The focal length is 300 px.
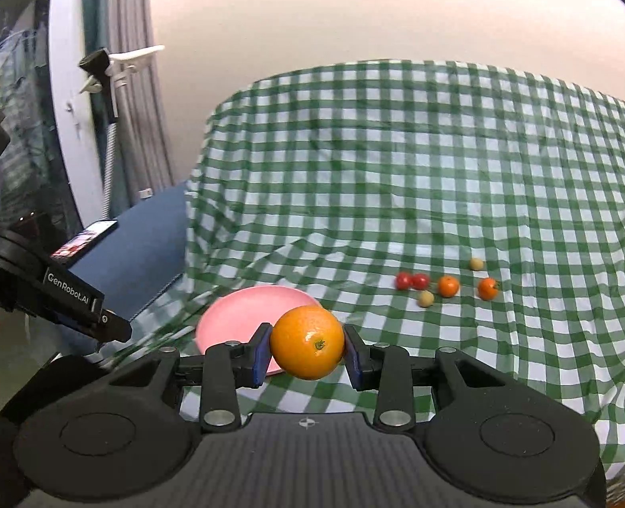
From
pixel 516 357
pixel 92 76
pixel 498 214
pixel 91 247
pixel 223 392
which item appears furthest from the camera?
pixel 92 76

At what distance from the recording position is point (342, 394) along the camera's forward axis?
341mm

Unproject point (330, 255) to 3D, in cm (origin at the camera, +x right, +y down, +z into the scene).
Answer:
(3.8, 0.2, 64.1)

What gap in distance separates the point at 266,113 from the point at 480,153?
0.573m

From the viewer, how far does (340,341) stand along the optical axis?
0.408ft

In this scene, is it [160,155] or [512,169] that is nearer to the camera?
[512,169]

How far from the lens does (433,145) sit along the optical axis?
660 mm

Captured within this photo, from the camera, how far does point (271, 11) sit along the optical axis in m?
0.759

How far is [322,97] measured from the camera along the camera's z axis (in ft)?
2.356

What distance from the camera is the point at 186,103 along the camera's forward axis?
100.6cm

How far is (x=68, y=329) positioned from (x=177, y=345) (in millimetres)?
182

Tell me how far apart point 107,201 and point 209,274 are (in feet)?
1.706

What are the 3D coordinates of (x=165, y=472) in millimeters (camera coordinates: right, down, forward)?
(-25, 37, 36)

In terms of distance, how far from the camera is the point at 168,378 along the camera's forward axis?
72 mm

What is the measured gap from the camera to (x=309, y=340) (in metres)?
0.120

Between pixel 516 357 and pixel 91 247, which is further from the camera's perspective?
pixel 91 247

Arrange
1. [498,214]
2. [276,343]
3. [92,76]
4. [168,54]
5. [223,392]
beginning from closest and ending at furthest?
[223,392] → [276,343] → [498,214] → [92,76] → [168,54]

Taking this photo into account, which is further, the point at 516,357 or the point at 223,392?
the point at 516,357

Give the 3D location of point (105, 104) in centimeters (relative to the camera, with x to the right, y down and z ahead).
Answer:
(-64.6, -47.5, 68.4)

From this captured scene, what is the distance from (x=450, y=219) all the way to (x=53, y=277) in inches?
26.84

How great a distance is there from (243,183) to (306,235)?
21.9 centimetres

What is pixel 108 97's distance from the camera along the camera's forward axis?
0.675 metres

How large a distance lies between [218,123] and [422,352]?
2.530 ft
